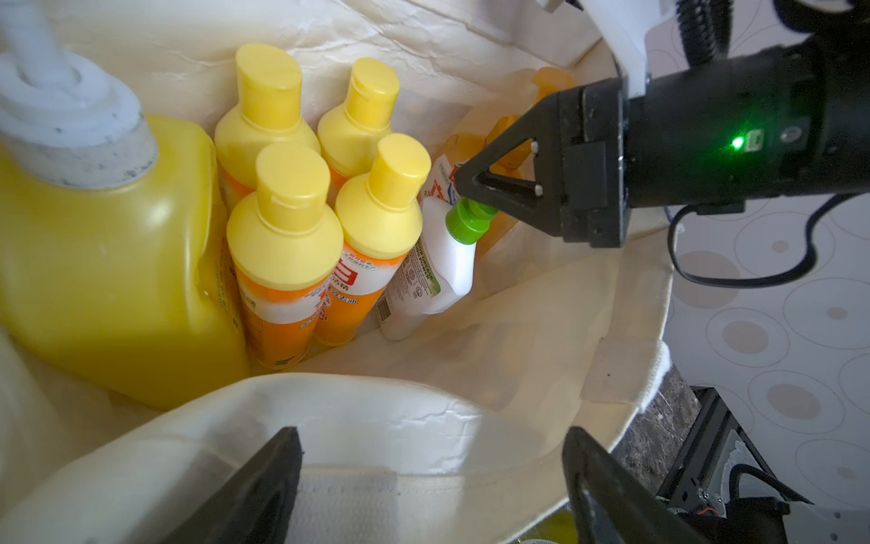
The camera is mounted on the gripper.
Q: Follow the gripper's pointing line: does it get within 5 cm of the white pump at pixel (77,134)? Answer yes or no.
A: No
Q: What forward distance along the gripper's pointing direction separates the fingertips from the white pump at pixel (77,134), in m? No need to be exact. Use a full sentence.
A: To be level with the white pump at pixel (77,134), the gripper must still advance 0.03 m.
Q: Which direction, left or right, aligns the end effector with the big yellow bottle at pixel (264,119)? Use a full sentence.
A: The side of the gripper that the big yellow bottle at pixel (264,119) is on is the left.
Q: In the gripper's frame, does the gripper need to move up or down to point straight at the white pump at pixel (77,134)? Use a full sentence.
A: In the tool frame, the vertical direction toward the white pump at pixel (77,134) is up.
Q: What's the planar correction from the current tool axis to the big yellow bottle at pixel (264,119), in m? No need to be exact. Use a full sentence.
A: To line the gripper up with the big yellow bottle at pixel (264,119) in its own frame, it should move 0.08 m to the left and 0.08 m up.
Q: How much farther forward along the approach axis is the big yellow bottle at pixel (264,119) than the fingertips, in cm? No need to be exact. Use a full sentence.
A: Projected onto the approach axis, the distance from the fingertips to the big yellow bottle at pixel (264,119) comes to 10 cm.
